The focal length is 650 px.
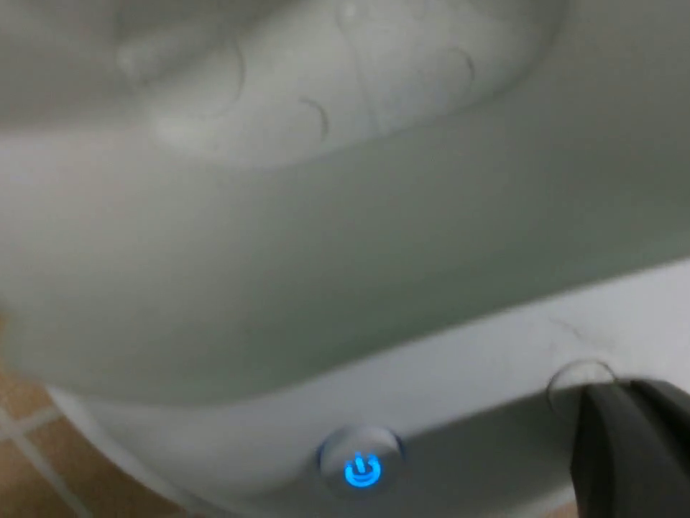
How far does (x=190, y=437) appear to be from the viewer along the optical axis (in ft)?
0.386

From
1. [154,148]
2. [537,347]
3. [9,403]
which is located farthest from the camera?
[9,403]

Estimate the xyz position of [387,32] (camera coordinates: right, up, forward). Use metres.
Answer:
(0.006, 0.034, 0.097)

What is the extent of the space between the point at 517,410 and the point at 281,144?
2.60 inches

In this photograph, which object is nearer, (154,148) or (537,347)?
(154,148)

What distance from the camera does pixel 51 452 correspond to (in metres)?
0.155

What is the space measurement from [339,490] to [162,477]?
0.033 m

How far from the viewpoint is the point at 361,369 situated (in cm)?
11.5

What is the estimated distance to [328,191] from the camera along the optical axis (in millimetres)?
96

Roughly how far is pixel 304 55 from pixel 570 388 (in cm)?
7.6

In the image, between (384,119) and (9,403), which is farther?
(9,403)

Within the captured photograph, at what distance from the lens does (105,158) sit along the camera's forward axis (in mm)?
77

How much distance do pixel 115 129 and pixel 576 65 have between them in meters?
0.062

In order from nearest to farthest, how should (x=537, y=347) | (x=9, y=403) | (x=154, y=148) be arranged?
(x=154, y=148)
(x=537, y=347)
(x=9, y=403)

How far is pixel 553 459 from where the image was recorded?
0.127 m

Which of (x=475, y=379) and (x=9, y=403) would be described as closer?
(x=475, y=379)

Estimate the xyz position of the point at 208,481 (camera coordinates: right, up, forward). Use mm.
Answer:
(-25, -41, 122)

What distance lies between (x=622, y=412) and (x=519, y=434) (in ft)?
0.089

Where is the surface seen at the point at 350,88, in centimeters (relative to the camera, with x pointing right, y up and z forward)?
(0.1, 2.6, 9.9)

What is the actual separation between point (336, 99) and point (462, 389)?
2.24 inches

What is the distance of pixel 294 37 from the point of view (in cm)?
9.6

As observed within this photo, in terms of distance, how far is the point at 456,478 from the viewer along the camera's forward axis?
127mm

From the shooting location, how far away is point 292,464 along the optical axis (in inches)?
4.81
